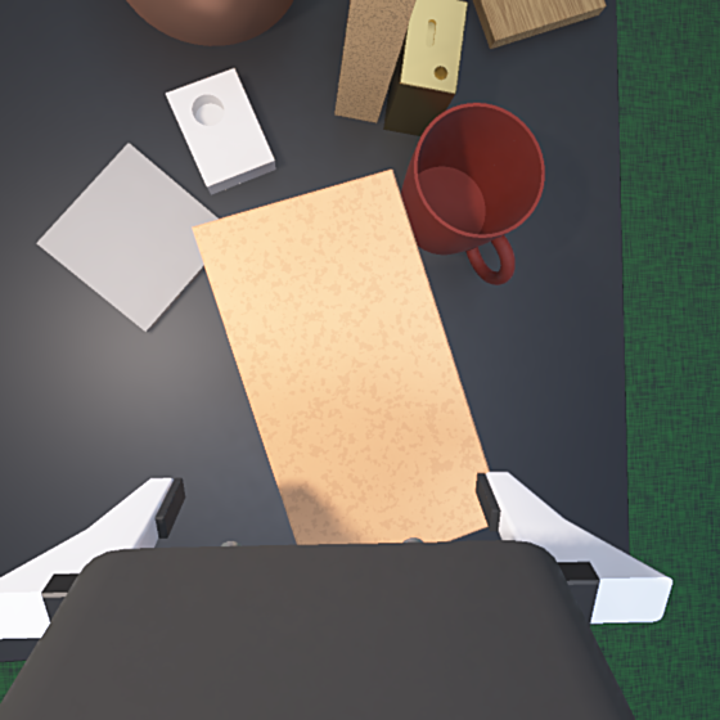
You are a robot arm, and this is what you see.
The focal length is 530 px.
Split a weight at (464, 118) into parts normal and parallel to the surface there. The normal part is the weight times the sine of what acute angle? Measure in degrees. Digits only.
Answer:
2
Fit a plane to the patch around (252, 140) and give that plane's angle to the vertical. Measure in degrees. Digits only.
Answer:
90
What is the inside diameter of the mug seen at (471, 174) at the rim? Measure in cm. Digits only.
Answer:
8.3
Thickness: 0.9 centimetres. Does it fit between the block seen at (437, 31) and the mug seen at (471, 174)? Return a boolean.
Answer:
true
